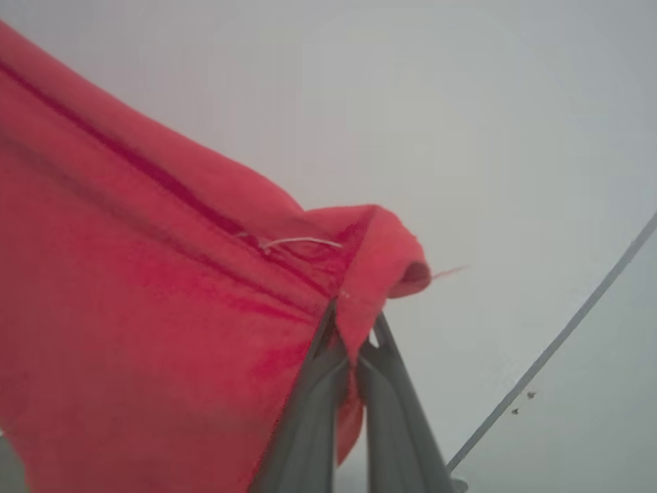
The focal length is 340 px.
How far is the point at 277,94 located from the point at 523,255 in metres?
0.351

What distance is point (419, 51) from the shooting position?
365mm

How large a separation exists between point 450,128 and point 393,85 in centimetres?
8.2

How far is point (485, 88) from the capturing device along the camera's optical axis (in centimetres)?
37.6

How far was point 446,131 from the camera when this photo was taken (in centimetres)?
38.8

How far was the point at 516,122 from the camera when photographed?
384 mm

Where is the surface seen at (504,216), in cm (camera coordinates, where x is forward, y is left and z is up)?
(40.6, -21.5, 3.7)

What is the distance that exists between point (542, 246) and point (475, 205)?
10.2cm

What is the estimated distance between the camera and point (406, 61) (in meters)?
0.368

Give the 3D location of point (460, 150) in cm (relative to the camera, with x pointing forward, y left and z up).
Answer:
(39.3, -15.6, 11.3)

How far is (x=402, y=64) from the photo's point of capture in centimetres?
36.9

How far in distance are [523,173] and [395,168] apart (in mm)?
155

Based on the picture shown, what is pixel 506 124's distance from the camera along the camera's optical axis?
38.5cm

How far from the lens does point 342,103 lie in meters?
0.381

